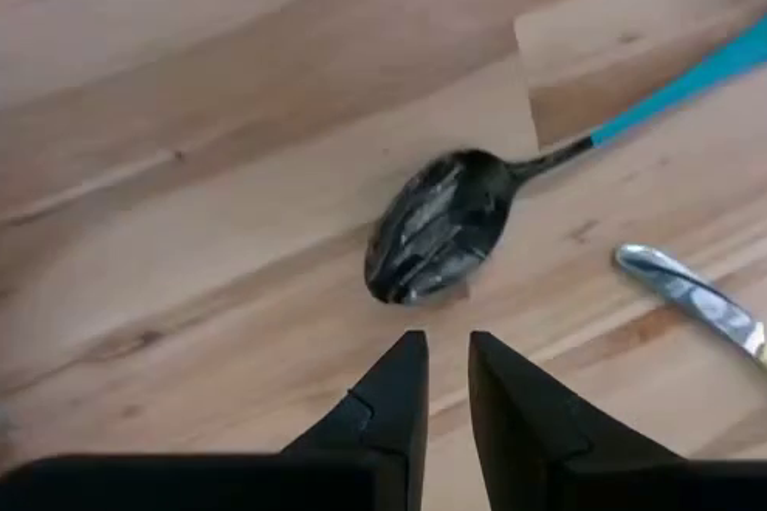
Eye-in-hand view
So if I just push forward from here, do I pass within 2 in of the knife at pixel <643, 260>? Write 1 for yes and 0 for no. 0
